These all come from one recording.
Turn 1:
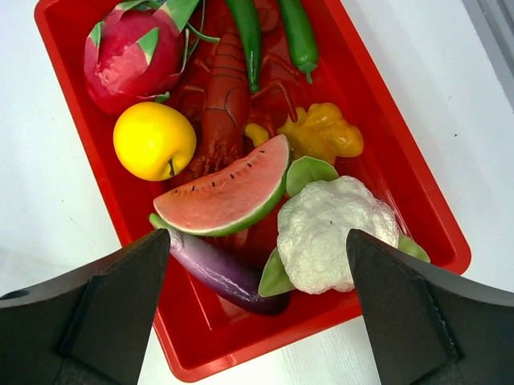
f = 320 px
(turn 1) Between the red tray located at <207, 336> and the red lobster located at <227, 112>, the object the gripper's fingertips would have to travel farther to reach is the red tray.
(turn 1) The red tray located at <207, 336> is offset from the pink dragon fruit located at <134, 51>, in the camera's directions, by 0.064 m right, 0.297 m down and 0.043 m forward.
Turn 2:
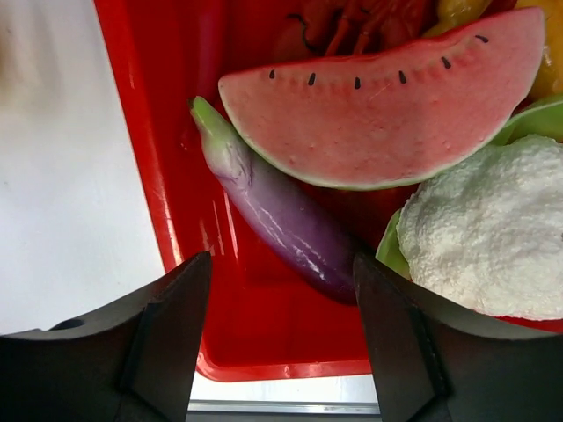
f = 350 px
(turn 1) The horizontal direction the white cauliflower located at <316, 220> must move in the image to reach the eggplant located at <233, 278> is left.
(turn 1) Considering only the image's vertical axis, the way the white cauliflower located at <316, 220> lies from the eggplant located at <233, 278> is up.
